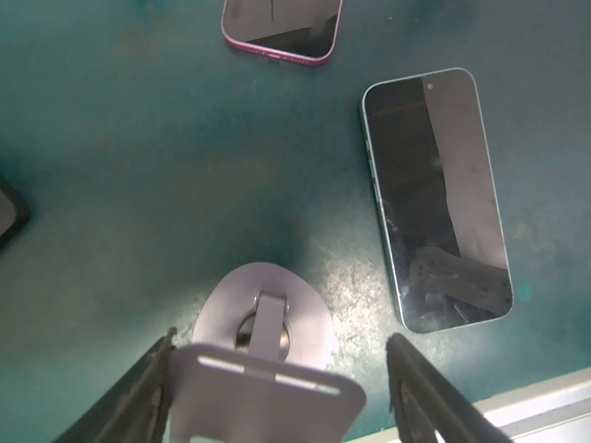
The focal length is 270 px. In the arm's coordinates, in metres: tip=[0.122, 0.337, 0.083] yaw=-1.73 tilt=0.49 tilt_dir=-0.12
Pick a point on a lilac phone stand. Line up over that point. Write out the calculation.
Lilac phone stand: at (260, 396)
Where the gripper would land: (279, 349)
Error right in the image ≈ -0.006 m
Error up in the image ≈ -0.007 m
Image right, in the arm's axes = (cos(yaw), sin(yaw)) = (cos(-1.73), sin(-1.73)) = (-0.159, -0.987)
Image up, in the arm's axes = (-sin(yaw), cos(yaw)) = (0.987, -0.159)
Move = error right × image right + error up × image up = -0.006 × (-0.159, -0.987) + (-0.007) × (0.987, -0.159) = (-0.006, 0.007) m
New position = tip + move = (0.122, 0.337) + (-0.006, 0.007) = (0.116, 0.344) m
Distance to move = √((-0.006)² + 0.007²) = 0.009 m
Lined up before moving (within 0.02 m)? 0.009 < 0.02, so yes
